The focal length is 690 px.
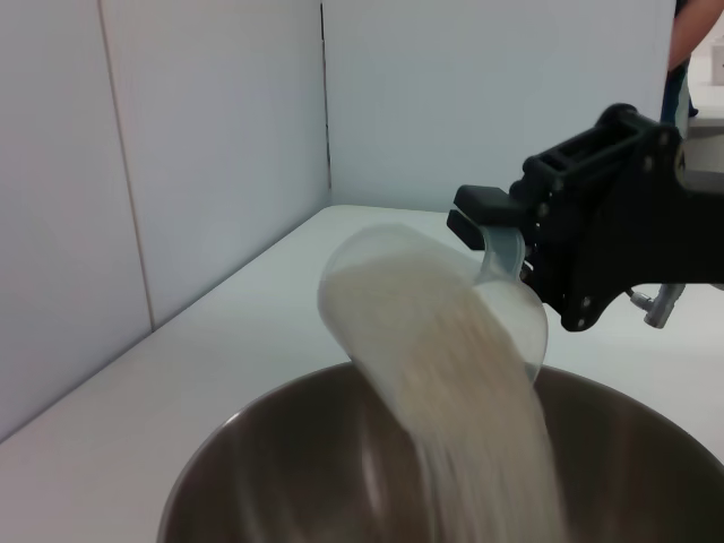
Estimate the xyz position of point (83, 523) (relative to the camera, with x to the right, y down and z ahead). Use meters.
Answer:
(-0.147, 0.135, 0.376)

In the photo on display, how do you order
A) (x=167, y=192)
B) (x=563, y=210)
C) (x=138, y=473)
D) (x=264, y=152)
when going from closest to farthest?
(x=563, y=210) → (x=138, y=473) → (x=167, y=192) → (x=264, y=152)

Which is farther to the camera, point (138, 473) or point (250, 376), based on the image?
point (250, 376)

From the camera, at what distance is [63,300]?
47.5 centimetres

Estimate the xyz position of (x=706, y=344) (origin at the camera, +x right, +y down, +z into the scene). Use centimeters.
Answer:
(26.4, 5.3, 52.1)

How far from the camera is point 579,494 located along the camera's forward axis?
0.319m

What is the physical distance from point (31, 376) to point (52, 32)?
0.725ft

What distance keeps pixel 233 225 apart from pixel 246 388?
0.223m

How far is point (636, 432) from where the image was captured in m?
0.299

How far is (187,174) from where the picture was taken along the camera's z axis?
1.925 ft

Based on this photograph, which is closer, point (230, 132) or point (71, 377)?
point (71, 377)

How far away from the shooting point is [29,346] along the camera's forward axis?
1.485ft

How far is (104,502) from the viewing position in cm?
39.1

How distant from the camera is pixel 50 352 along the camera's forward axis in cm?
47.1

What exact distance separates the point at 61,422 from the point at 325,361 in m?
0.185

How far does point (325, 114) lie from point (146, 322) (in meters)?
0.379

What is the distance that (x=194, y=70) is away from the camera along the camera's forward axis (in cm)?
57.6
